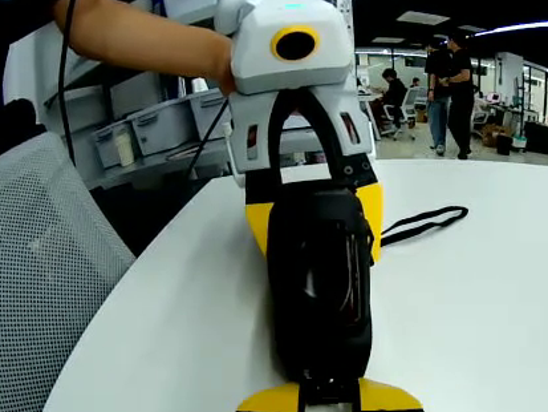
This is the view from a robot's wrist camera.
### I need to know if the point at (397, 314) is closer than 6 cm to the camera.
No.

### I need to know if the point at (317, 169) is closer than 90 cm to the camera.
Yes.

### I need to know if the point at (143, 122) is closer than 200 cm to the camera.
Yes.

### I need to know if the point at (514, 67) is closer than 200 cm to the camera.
No.

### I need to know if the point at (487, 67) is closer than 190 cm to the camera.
No.

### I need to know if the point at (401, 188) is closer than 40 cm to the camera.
Yes.

